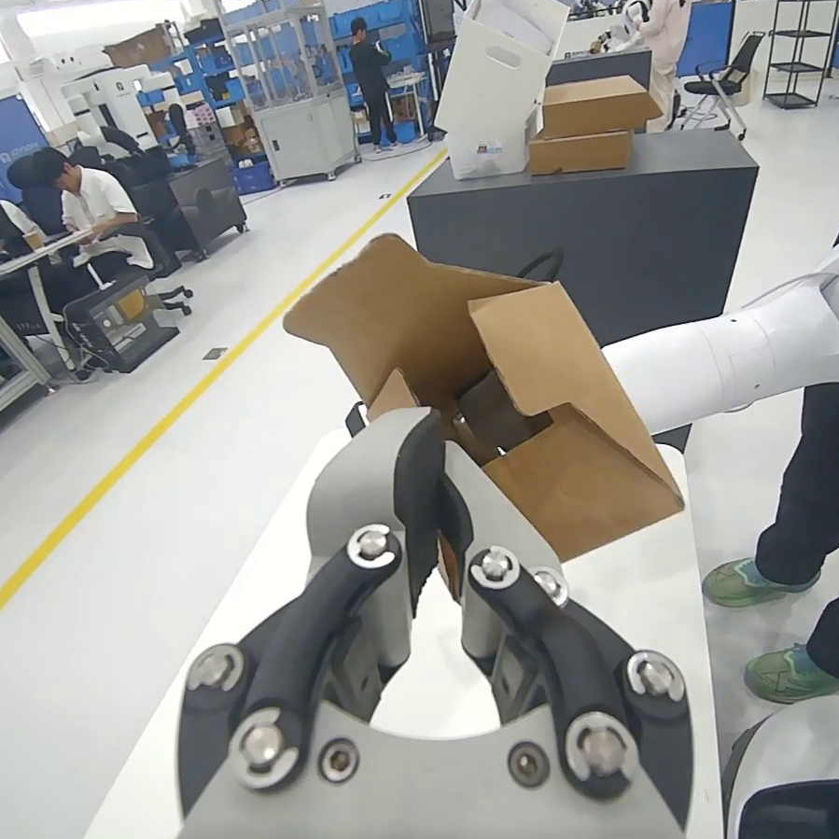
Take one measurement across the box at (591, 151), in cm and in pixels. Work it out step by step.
True span ≈ 21.1 cm
Endpoints: (530, 155), (631, 150)
Apparent span = √((631 - 530)² + (155 - 150)²) = 101 px
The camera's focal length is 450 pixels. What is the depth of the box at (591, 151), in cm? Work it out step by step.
Depth = focal length · true span / apparent span = 450 · 21.1 / 101 = 94.0 cm
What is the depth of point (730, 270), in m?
0.965
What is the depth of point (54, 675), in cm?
129.9
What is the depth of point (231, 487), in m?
1.754
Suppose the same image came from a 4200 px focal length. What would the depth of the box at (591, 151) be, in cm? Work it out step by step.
Depth = focal length · true span / apparent span = 4200 · 21.1 / 101 = 877.4 cm
